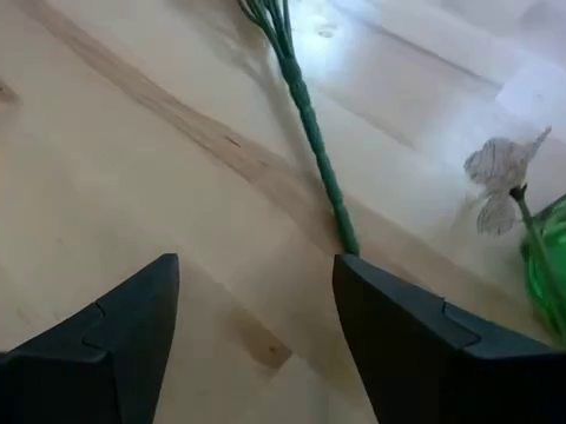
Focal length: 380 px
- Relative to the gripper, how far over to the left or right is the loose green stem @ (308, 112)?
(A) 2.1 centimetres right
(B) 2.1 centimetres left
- (A) 2.1 centimetres right
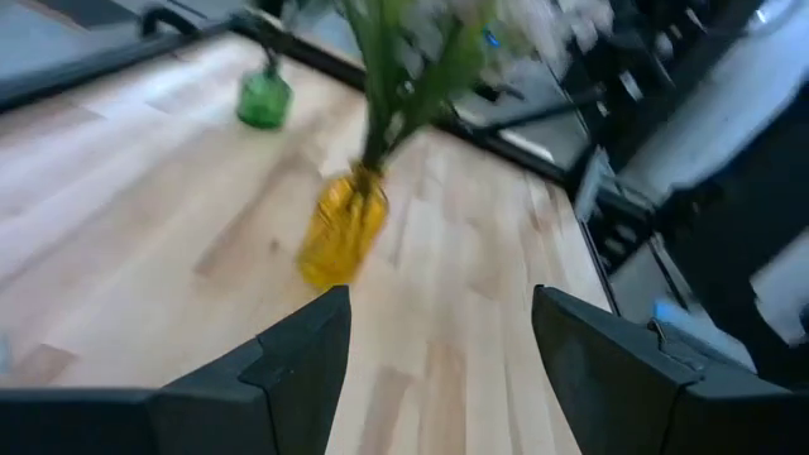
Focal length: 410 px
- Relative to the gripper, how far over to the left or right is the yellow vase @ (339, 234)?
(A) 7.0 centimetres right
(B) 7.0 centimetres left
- (B) 7.0 centimetres left
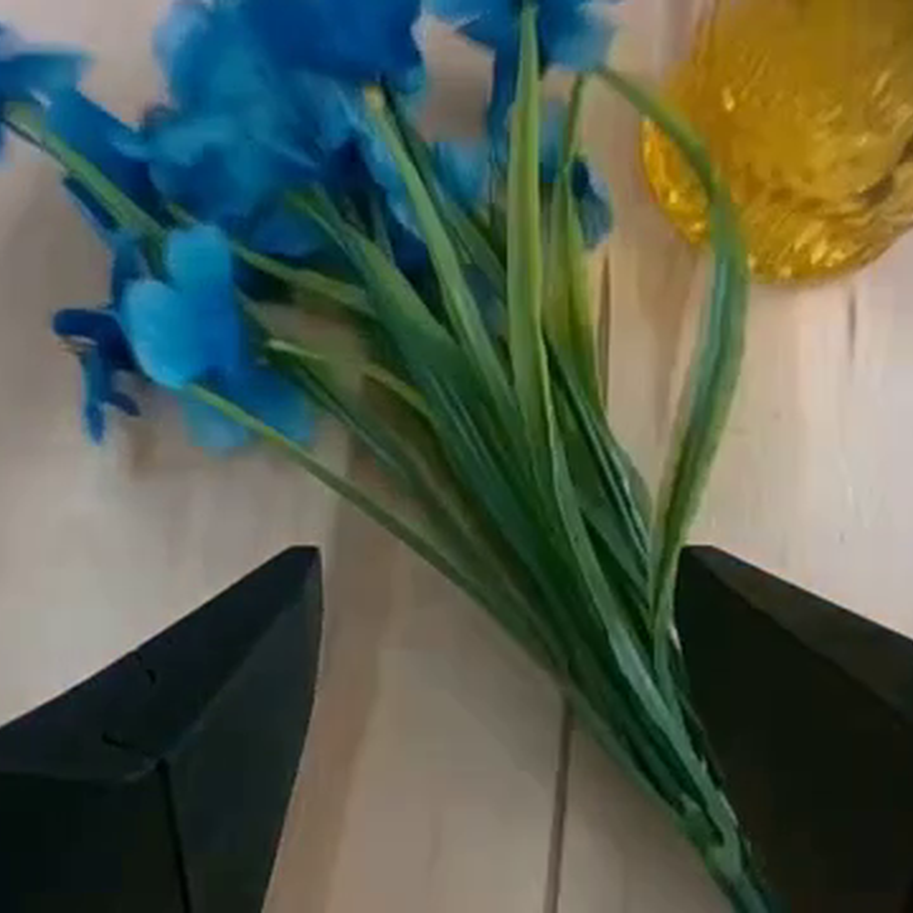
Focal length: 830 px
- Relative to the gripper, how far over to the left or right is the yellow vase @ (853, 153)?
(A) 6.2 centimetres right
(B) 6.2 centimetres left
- (A) 6.2 centimetres right
